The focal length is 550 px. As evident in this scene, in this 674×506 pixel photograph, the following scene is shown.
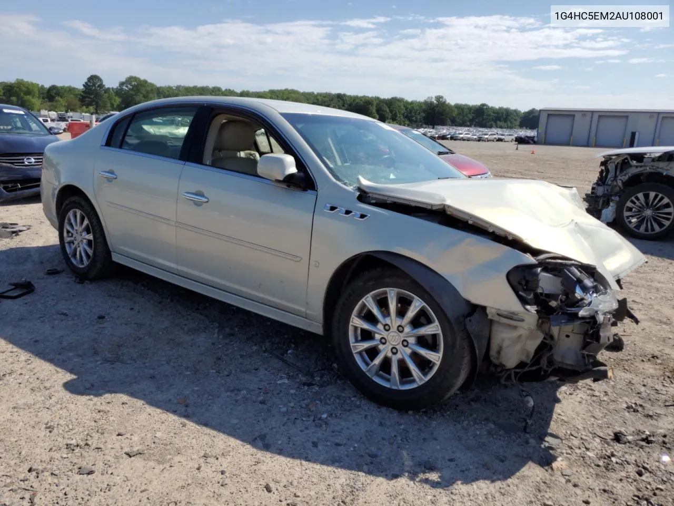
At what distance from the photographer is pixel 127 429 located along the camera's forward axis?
10.0ft

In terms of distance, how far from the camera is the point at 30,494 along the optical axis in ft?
8.24

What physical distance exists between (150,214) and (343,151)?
170cm

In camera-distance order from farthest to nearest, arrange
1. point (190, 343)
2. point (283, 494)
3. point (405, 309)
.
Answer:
point (190, 343)
point (405, 309)
point (283, 494)

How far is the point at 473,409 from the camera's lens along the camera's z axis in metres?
3.42

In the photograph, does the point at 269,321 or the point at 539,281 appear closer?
the point at 539,281

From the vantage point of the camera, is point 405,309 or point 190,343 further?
point 190,343

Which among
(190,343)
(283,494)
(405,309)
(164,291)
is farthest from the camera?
(164,291)

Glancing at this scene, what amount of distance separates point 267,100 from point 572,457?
10.9ft

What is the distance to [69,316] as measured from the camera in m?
4.56

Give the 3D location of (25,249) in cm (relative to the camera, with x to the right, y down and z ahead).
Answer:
(-364, -4, 647)

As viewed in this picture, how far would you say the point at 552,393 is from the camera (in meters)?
3.63

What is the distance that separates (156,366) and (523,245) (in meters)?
2.52

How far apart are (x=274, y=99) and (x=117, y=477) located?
3.37 metres

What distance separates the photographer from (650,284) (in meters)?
6.09

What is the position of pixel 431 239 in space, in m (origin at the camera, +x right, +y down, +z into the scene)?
(0.54, -0.08, 3.14)

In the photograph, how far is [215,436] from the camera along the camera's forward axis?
304 cm

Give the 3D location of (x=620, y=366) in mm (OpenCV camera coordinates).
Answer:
(2079, 828, 4066)

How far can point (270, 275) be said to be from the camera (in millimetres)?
3795

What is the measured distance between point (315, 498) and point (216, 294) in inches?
77.4

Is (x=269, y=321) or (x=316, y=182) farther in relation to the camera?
(x=269, y=321)

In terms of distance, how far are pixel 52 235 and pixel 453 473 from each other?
6.25 m

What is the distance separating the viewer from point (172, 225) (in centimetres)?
436
